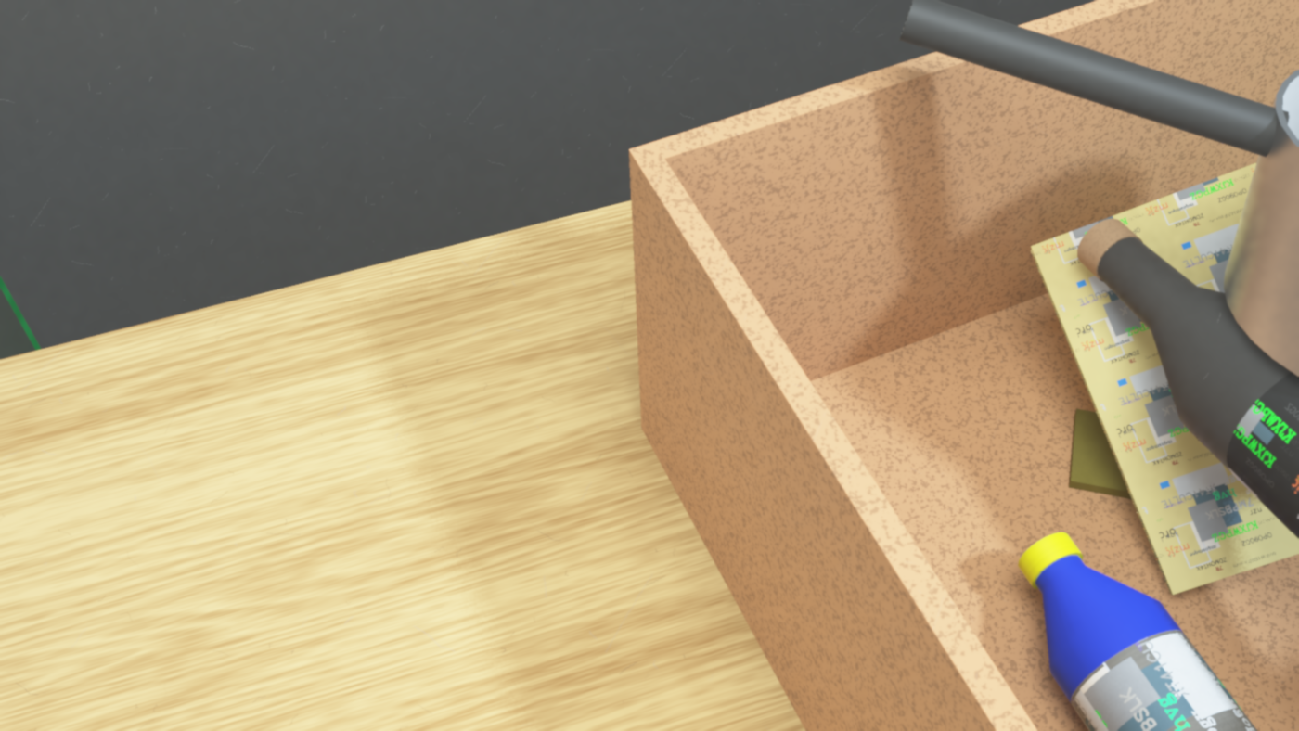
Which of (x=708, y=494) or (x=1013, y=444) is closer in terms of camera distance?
(x=708, y=494)

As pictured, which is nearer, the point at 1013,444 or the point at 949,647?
the point at 949,647

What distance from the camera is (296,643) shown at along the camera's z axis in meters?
0.756

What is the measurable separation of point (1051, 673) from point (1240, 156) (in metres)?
0.358

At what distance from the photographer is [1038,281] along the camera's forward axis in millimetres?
878

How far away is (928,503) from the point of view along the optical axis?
0.798 metres

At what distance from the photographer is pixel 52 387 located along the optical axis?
867 millimetres

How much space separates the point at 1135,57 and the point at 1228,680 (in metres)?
0.325

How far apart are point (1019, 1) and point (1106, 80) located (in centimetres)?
60.2

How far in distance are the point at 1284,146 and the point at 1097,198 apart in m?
0.221

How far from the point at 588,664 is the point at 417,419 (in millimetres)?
191

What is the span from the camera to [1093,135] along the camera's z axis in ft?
2.590

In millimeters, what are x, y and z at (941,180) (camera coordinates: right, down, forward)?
(155, -98, 762)

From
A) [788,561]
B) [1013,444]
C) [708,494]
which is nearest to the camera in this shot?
[788,561]

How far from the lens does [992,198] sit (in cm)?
79.3

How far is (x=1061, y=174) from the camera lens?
2.638 feet

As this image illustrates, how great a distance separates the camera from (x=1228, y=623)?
748 mm

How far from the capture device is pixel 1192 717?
25.53 inches

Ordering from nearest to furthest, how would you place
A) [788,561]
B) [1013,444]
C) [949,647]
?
[949,647]
[788,561]
[1013,444]

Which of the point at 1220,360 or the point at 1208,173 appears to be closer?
the point at 1220,360

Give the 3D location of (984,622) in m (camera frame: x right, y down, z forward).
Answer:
(0.176, 0.135, 0.751)

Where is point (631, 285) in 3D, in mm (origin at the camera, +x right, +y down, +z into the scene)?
(-11, -51, 908)

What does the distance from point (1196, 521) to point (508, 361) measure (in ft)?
1.313
